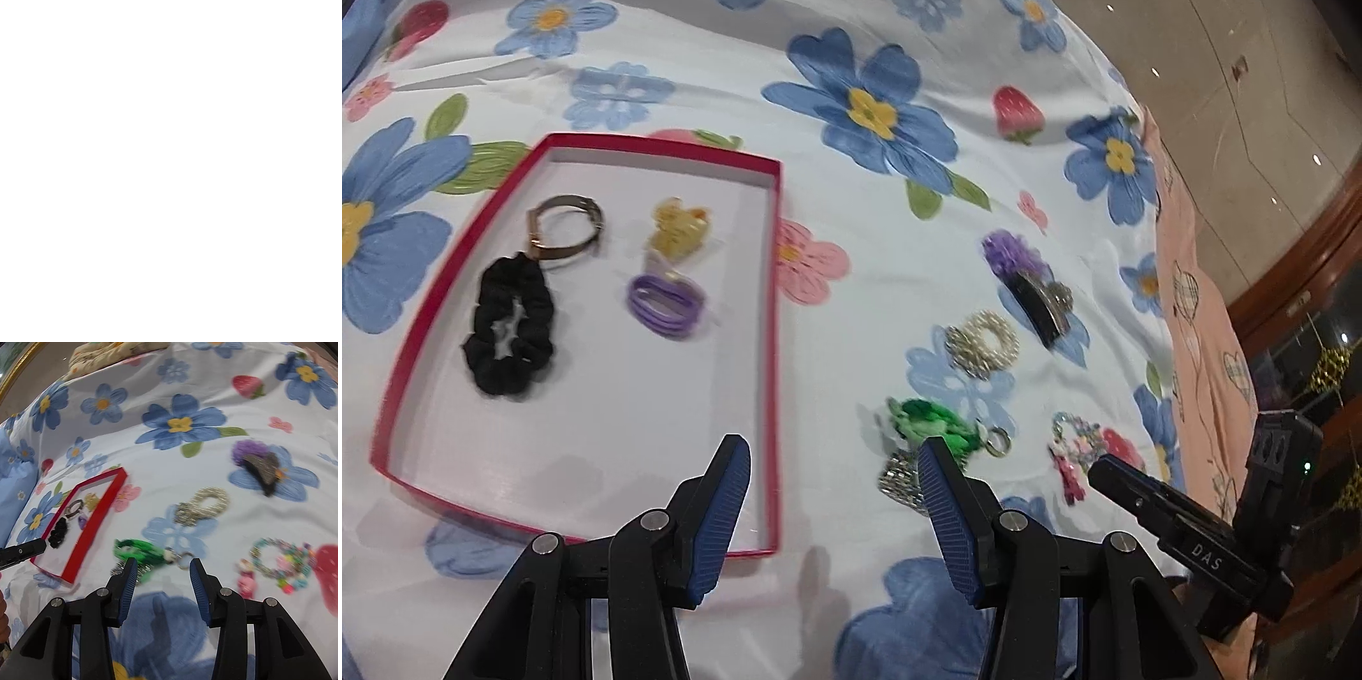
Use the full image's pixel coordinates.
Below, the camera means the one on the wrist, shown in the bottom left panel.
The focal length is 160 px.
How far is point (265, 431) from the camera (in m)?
0.309
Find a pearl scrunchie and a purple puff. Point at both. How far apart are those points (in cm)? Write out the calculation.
Pearl scrunchie: pixel (203, 506), depth ≈ 23.7 cm
Purple puff: pixel (249, 451), depth ≈ 24.8 cm
Gap across the image ≈ 14.7 cm
Depth gap = 24.8 − 23.7 = 1.1 cm
Distance = √(gap across the image² + depth gap²) = √(14.7² + 1.1²) = 14.7 cm
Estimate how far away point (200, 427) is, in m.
0.399
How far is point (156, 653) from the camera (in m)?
0.122
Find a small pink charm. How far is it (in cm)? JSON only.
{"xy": [247, 581], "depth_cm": 14.1}
